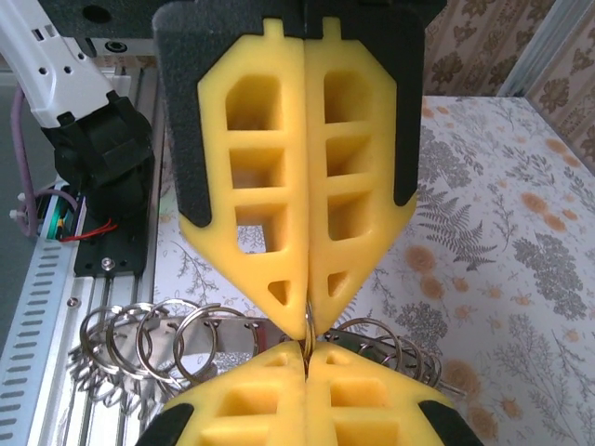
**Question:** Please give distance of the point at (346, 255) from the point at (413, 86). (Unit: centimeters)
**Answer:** Approx. 3.8 cm.

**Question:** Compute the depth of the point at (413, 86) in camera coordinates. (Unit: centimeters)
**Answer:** Approx. 7.4 cm.

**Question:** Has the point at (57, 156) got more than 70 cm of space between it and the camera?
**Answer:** No.

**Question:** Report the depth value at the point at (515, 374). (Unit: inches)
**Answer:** Approx. 15.2 in.

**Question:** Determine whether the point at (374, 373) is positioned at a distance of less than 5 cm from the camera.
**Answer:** No.

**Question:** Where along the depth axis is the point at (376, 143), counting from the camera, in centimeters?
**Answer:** Approx. 7.5 cm.

